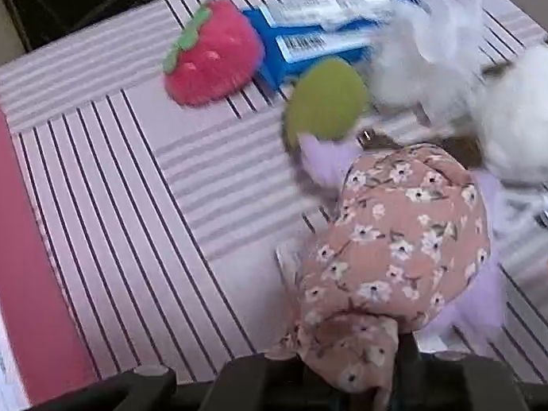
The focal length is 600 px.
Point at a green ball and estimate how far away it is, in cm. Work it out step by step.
Position in the image: (329, 95)
Endpoints: (286, 106), (368, 93)
Apparent size = √((368 − 286)² + (106 − 93)²) = 83 px
Actual size ≈ 4.6 cm
Depth = focal length × actual size ÷ apparent size = 600 × 4.6 ÷ 83 = 33.3 cm
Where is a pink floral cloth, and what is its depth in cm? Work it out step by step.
Position in the image: (408, 239)
Endpoints: (324, 233), (442, 308)
Apparent size = √((442 − 324)² + (308 − 233)²) = 140 px
Actual size ≈ 3.2 cm
Depth = focal length × actual size ÷ apparent size = 600 × 3.2 ÷ 140 = 13.7 cm
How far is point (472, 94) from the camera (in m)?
0.319
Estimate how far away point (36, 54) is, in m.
0.365
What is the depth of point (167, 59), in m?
0.335
